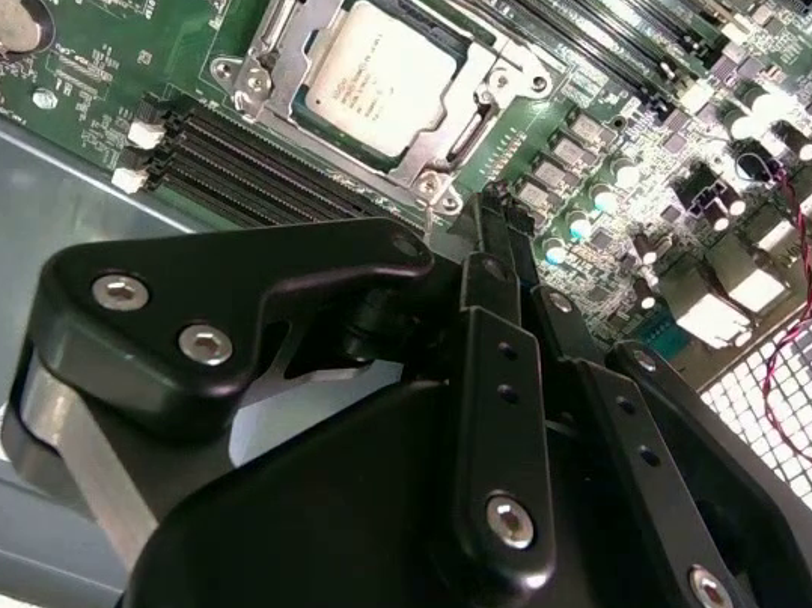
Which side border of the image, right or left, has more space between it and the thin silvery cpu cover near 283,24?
Right.
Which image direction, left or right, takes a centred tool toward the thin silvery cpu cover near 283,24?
Left.
